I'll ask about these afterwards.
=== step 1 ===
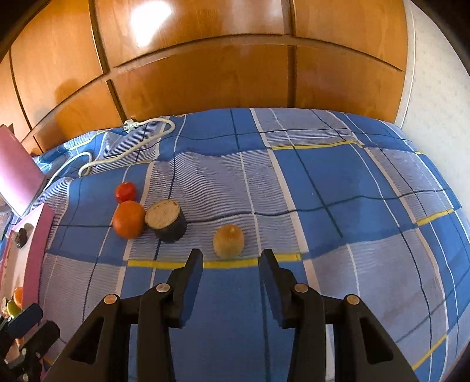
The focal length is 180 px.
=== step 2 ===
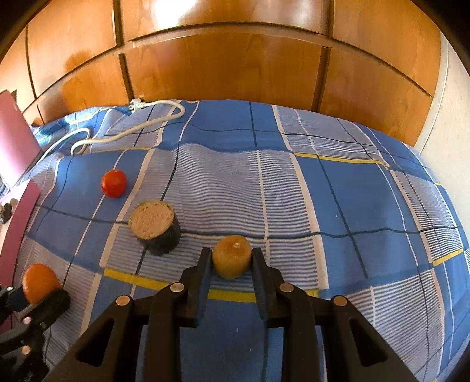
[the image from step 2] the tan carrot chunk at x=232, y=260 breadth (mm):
24
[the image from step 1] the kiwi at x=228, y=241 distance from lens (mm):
138
